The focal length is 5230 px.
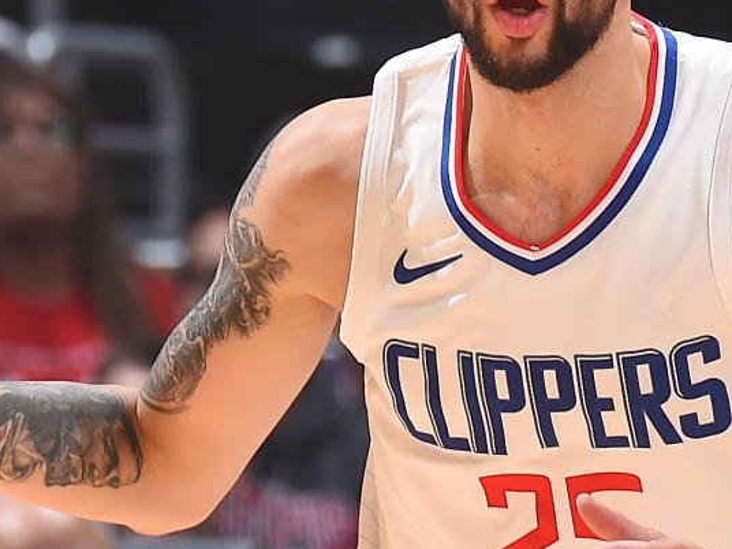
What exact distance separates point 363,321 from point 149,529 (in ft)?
2.46

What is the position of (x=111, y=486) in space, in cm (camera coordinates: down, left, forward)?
(31, 37, 766)

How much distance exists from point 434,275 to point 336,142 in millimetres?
382

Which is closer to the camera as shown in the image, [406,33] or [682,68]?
[682,68]

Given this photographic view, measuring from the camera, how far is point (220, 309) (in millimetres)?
7580

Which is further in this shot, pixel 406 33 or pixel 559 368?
pixel 406 33

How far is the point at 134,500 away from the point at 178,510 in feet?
0.22

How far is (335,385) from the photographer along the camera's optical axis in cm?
1546

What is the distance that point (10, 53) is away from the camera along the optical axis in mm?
15801

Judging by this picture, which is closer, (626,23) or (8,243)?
(626,23)

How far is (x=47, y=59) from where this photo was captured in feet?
53.7

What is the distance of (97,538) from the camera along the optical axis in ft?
41.4

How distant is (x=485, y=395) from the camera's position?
6.94m

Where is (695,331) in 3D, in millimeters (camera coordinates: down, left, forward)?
(74, -431, 6834)

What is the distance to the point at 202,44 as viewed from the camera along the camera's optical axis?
699 inches

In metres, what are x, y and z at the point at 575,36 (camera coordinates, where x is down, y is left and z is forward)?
(-0.31, -0.27, 6.81)

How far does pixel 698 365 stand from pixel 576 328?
170 millimetres

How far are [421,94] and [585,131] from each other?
0.40m

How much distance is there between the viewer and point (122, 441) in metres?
7.69

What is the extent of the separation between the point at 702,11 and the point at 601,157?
968 centimetres

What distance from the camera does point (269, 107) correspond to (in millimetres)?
17406
